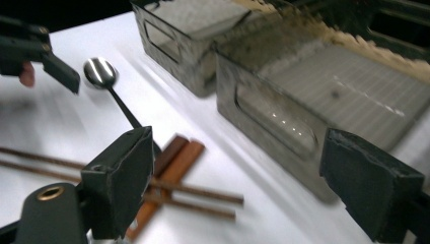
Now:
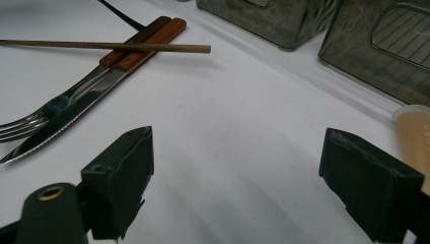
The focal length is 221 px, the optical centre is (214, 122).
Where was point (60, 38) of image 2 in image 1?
[63, 156]
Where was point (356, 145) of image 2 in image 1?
on the gripper
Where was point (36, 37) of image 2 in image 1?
[38, 152]
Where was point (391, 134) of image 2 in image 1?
out of view
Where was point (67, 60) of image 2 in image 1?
hidden
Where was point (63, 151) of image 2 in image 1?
out of view
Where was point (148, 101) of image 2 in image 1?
out of view
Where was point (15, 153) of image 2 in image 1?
out of view
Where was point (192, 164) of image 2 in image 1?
out of view
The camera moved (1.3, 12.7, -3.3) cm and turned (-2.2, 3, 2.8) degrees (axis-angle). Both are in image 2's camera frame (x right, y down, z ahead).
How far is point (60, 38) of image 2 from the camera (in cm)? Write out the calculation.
Same point in image 1: (63, 156)
Lens distortion: small
With the camera's turn undone = (63, 156) rotated by (2.2, -3, -2.8) degrees = (48, 156)
Parallax in y = 156 - 38 = 118 px
Pixels from centre = 156 - 122 = 34 px
Depth = (focal length × move down - pixels from centre × move ahead) / parallax = (221 × 12.7 - 34 × (-3.3)) / 118 = (2806.7 - (-112.2)) / 118 = 2918.9 / 118 = 24.7 cm
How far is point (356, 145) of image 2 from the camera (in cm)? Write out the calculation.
Same point in image 1: it moves with the camera, so can't triangulate
Estimated depth ≈ 7.7 cm
